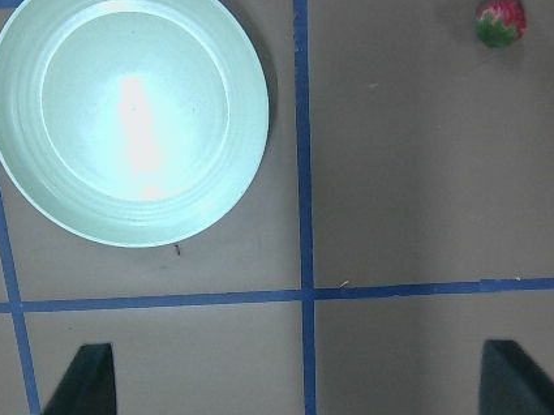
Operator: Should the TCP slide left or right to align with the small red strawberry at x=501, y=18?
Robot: right
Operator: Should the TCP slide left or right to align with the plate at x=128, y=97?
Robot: left
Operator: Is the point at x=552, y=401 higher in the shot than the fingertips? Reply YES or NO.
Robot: NO.
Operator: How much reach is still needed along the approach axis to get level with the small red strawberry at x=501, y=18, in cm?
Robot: 26.8
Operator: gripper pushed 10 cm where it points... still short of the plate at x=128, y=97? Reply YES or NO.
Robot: YES.
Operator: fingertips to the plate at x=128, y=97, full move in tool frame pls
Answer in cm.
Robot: 10.8 to the left, then 5.7 up, then 29.5 forward
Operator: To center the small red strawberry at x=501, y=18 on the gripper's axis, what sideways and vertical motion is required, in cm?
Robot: 14.4 to the right, then 10.8 up
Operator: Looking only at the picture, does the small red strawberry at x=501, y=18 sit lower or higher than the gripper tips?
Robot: Higher.
